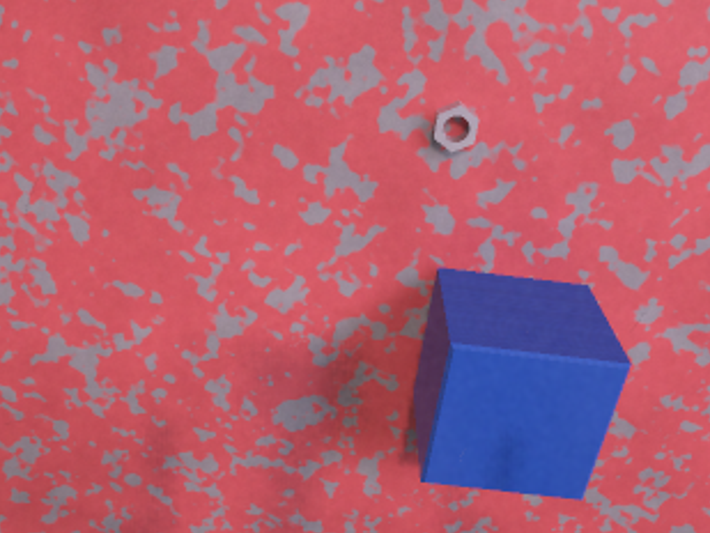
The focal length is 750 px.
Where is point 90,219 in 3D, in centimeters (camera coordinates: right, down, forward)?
(-9.1, -1.6, 25.8)

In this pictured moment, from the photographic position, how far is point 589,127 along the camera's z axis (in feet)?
0.79

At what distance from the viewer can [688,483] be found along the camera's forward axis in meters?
0.30

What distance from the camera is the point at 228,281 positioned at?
0.878 feet

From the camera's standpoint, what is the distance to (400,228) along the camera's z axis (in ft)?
0.84

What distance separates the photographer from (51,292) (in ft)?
0.89

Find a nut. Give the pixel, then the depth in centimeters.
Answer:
(465,136), 23.8 centimeters

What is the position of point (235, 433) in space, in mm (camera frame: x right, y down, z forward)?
(-48, 67, 297)

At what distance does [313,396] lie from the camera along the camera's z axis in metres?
0.29

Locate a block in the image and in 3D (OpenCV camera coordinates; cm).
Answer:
[515,384], at (4.8, 3.5, 22.0)

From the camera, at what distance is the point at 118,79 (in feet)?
0.78

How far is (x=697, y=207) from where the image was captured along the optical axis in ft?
0.83
